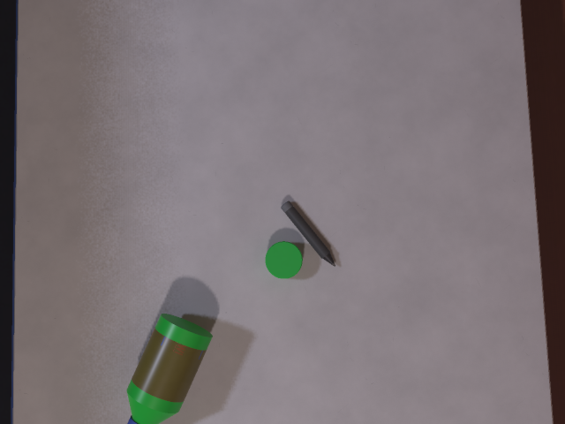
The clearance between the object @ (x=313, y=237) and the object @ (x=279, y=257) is 1.4cm.
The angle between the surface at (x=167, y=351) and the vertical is 83 degrees.
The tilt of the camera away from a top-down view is 6 degrees.
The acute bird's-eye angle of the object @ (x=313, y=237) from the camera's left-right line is 51 degrees.
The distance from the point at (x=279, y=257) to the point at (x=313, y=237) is 4.6cm.
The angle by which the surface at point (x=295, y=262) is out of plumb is 90 degrees.
